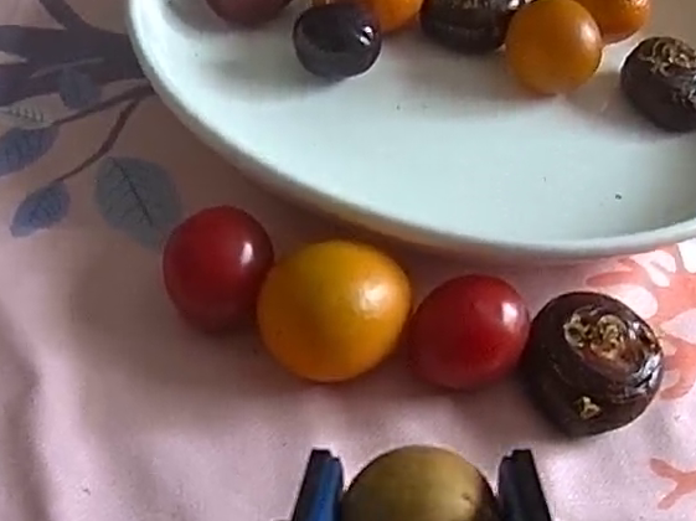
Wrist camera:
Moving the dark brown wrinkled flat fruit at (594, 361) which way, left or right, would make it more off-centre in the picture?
Right

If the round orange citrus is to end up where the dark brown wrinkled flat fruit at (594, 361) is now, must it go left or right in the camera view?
Right

